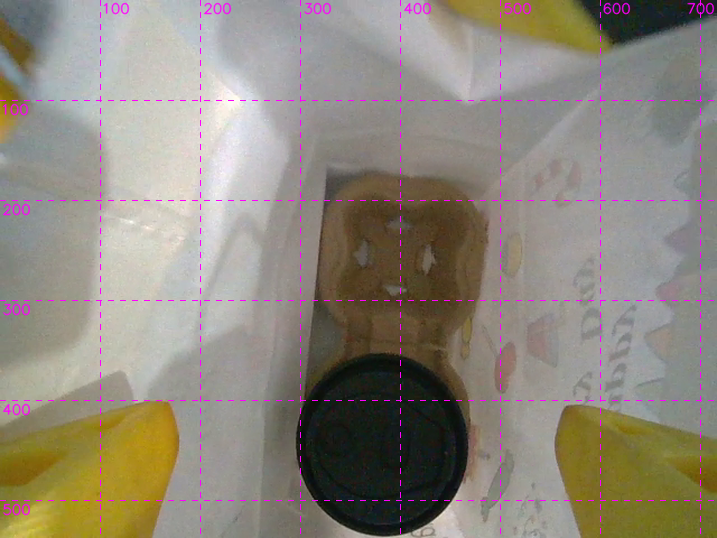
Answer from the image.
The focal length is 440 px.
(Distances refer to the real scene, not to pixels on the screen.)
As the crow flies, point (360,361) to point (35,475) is 0.167 m.
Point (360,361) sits 0.228 m from the camera.
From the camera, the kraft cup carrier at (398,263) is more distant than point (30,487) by 0.263 m.
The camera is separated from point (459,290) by 0.292 m.
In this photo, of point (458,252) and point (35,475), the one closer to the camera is point (35,475).
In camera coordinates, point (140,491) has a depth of 0.081 m.
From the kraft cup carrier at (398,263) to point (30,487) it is 0.276 m.
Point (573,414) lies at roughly 0.087 m from the camera.
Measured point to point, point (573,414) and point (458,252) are 0.208 m apart.
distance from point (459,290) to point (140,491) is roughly 0.239 m
